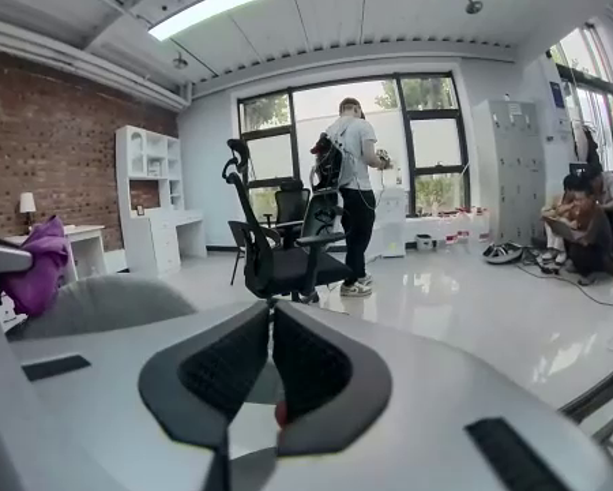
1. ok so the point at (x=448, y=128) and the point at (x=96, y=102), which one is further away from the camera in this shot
point at (x=448, y=128)
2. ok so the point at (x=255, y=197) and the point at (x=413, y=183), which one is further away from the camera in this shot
point at (x=255, y=197)
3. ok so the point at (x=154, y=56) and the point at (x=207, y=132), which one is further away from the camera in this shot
point at (x=207, y=132)
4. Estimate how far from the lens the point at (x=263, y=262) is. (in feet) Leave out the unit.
3.4
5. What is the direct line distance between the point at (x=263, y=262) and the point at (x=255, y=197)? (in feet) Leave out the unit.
8.2
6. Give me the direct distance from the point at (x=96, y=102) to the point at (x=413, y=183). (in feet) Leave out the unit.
14.3
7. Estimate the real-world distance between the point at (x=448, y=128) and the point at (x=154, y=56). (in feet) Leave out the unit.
14.0
